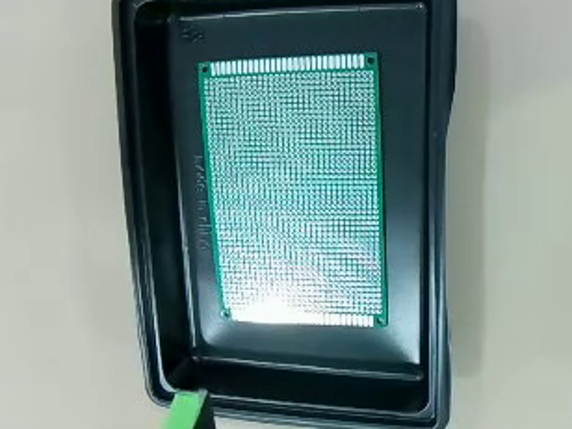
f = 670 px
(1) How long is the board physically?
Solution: 120 millimetres
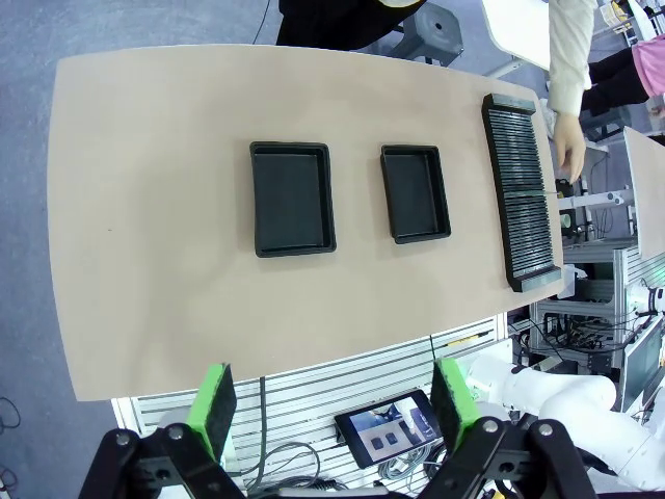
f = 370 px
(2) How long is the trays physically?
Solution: 191 millimetres
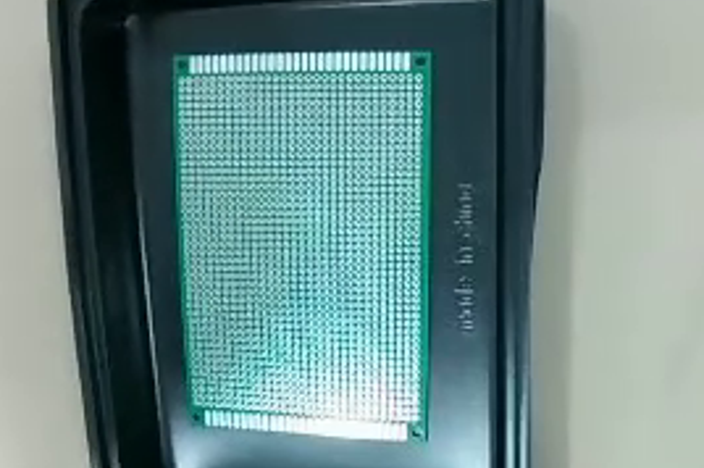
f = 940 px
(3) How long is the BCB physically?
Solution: 119 millimetres
